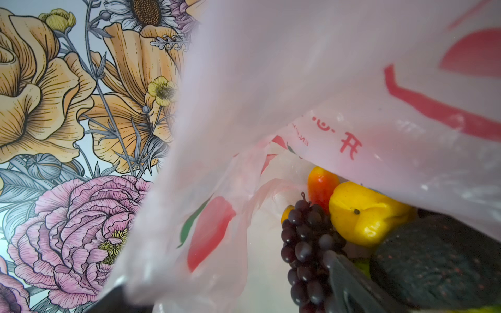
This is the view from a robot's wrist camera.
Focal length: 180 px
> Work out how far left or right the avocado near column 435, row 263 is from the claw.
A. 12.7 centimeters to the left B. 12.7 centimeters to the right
B
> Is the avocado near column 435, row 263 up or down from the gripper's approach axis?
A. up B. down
B
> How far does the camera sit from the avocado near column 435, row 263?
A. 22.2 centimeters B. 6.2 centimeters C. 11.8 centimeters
C
